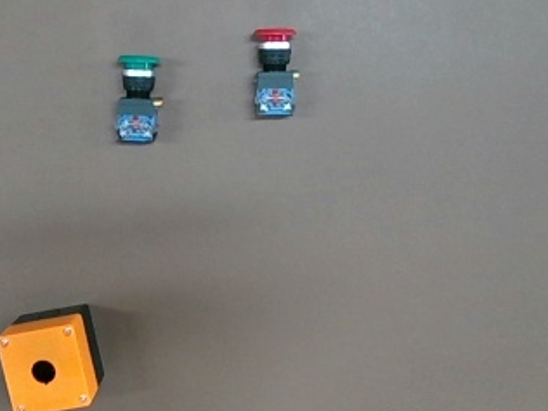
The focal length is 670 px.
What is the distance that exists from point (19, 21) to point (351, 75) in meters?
0.313

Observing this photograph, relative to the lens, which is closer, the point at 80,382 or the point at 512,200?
the point at 80,382

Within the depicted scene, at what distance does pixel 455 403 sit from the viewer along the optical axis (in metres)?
0.687

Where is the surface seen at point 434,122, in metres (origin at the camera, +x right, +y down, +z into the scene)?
(0.150, -0.079, 0.638)

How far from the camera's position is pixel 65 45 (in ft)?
2.003

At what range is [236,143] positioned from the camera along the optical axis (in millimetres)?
633

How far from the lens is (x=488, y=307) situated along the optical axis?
0.671m

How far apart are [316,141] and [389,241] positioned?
120mm

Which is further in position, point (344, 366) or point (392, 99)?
point (344, 366)

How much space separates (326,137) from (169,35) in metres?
0.176

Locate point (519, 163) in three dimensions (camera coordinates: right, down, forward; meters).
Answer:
(0.231, -0.040, 0.649)

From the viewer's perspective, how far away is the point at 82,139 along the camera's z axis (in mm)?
626

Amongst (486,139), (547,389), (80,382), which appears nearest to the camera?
(80,382)

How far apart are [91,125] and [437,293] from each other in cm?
37.1

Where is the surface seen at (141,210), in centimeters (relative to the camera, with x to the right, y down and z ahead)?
(-12.8, 0.5, 64.0)

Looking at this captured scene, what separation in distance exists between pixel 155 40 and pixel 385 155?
0.792 feet

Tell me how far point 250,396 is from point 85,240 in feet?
0.740

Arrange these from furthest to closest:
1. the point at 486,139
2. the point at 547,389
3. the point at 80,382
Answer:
1. the point at 547,389
2. the point at 486,139
3. the point at 80,382

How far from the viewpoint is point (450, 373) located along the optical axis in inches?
26.81

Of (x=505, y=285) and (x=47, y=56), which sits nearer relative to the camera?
(x=47, y=56)

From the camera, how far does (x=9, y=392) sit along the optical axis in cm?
60.4

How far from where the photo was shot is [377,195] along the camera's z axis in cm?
64.7

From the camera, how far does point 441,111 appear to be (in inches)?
25.08
